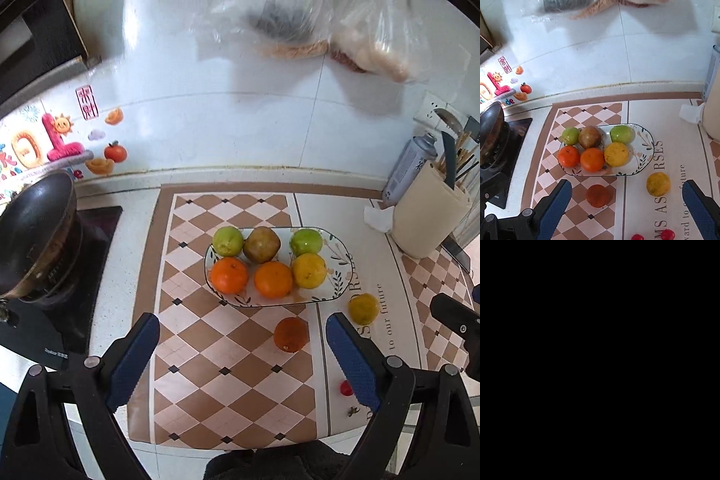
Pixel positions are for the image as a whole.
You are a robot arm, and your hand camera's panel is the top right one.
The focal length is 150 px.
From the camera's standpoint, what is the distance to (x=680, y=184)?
12.13 inches

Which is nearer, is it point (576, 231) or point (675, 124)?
point (576, 231)

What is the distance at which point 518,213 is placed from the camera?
1.230ft

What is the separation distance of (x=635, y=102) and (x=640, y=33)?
9.61 inches

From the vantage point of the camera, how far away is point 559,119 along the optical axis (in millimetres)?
580

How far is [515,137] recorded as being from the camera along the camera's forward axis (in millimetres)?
598

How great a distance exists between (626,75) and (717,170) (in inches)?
16.63

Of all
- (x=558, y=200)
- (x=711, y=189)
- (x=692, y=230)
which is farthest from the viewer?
(x=711, y=189)

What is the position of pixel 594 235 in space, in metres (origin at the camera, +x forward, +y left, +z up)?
(0.288, 0.026, -0.275)

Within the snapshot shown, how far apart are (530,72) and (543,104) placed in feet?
0.573

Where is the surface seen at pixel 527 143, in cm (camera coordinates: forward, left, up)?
(55.2, 29.5, -8.4)

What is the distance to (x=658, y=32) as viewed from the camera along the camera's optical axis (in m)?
0.364

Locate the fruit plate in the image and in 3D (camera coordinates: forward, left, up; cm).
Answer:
(644, 154), at (37.8, -11.6, -9.1)

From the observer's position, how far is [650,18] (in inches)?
13.17

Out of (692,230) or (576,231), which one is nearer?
(692,230)

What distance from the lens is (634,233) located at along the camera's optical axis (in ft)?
0.876

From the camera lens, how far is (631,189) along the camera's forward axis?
33.9cm

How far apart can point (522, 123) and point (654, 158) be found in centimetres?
58.6
